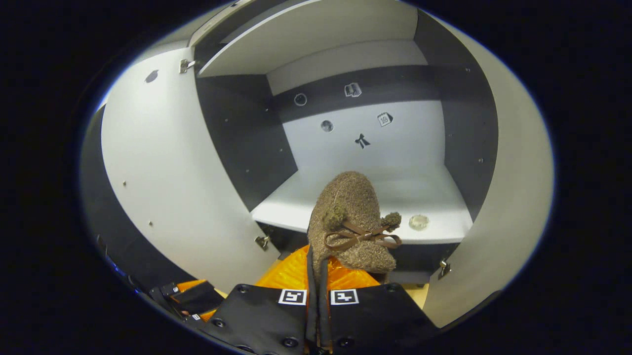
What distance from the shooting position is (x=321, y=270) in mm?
96

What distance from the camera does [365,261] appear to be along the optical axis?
0.099 m

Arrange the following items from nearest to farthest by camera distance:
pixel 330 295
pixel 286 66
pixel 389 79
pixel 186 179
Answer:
1. pixel 330 295
2. pixel 186 179
3. pixel 389 79
4. pixel 286 66

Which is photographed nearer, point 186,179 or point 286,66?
point 186,179

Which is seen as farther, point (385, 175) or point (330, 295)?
point (385, 175)

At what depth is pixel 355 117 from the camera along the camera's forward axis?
40.0 centimetres

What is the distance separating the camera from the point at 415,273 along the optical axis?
0.908 ft

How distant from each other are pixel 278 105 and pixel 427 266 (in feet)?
2.360

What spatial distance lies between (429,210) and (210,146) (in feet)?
1.571

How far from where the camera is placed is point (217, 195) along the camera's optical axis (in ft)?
1.013

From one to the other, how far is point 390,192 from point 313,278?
29.5cm

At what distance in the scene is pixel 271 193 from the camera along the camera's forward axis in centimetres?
47.1

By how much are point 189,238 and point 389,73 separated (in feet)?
2.134

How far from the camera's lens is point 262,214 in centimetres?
37.3

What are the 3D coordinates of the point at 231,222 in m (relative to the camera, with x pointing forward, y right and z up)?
(0.334, -0.208, -0.114)

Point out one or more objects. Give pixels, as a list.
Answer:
- fuzzy shoe (353,217)

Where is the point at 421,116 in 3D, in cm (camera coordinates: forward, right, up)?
(31.3, 27.8, 19.5)

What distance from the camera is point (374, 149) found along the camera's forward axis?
430 millimetres
